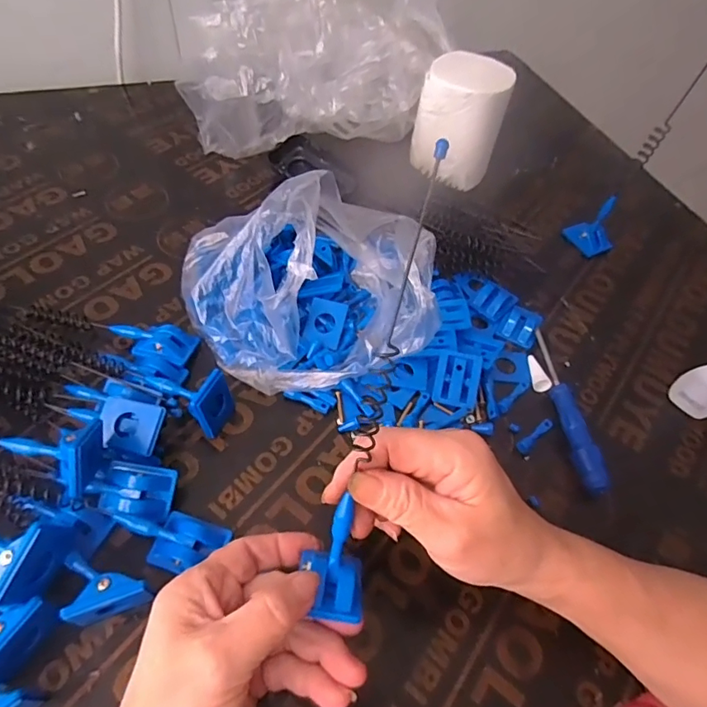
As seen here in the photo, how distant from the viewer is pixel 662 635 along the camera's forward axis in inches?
10.01

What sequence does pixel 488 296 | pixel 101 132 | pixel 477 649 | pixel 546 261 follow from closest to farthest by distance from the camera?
pixel 477 649
pixel 488 296
pixel 546 261
pixel 101 132

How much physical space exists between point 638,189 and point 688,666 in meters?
0.53

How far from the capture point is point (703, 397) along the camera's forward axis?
394 mm

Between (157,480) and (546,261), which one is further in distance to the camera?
(546,261)

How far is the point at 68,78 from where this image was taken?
64.7 centimetres

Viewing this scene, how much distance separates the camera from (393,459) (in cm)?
24.7

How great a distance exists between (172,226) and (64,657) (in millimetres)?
369

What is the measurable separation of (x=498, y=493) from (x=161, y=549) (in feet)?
0.69

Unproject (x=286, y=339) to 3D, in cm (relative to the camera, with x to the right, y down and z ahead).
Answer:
(-5.4, -1.1, 39.3)

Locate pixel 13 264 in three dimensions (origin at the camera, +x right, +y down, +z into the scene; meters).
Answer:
(-0.310, -0.081, 0.451)

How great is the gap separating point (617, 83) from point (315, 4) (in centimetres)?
66.1

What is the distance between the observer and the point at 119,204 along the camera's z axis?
0.51 metres

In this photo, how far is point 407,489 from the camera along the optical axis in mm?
242

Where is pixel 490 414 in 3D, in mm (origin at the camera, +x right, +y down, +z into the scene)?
(109, 49, 395)

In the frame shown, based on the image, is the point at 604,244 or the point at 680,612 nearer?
the point at 680,612

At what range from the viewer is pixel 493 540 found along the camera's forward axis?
0.24 meters

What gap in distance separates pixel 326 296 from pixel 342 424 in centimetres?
11.7

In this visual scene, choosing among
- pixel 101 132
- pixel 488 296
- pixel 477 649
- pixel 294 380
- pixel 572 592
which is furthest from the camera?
pixel 101 132

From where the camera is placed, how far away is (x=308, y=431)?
1.234 feet

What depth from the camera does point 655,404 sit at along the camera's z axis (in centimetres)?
41.9

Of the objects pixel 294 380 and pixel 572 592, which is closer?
pixel 572 592

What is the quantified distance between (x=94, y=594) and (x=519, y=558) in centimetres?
23.0
